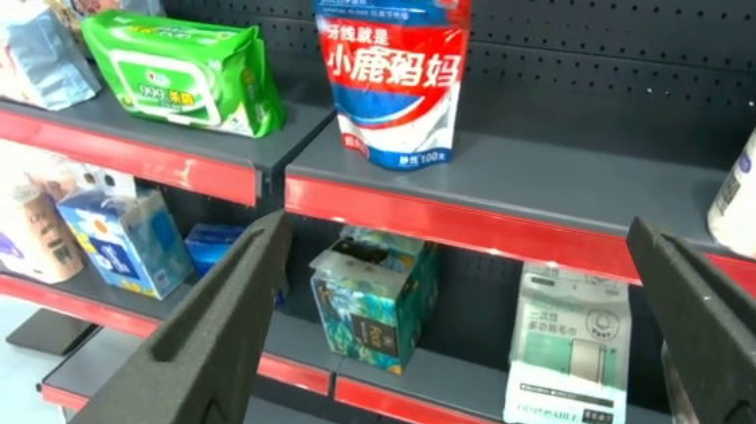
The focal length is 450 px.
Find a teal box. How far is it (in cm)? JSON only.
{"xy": [124, 227], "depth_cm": 67.0}
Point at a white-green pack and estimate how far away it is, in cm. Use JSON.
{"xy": [565, 397], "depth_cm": 62.9}
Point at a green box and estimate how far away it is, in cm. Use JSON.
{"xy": [185, 73], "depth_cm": 43.1}
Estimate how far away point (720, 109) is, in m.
0.540
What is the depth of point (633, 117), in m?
0.536
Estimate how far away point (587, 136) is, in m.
0.504
